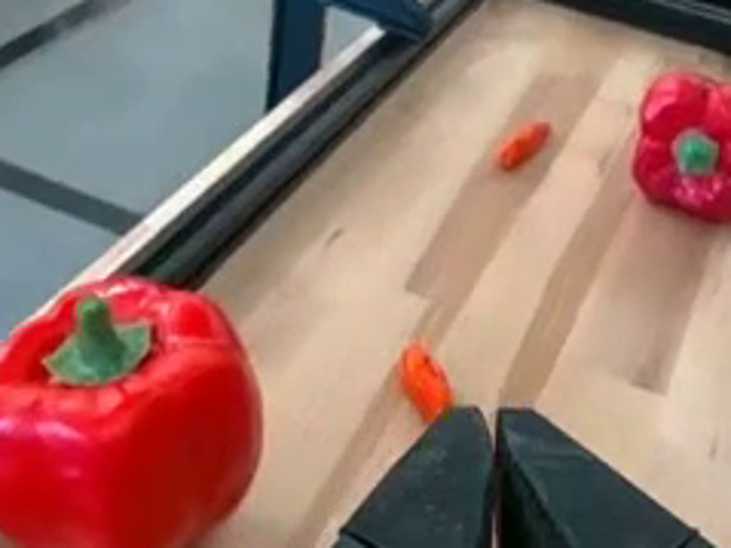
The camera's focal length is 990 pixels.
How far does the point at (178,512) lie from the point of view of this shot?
264 mm
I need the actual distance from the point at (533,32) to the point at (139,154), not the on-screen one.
1491 mm
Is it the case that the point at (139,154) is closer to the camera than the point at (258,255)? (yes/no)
No
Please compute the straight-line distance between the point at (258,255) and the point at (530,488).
341 mm
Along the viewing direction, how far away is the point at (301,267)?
415 mm
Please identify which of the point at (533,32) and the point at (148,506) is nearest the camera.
The point at (148,506)
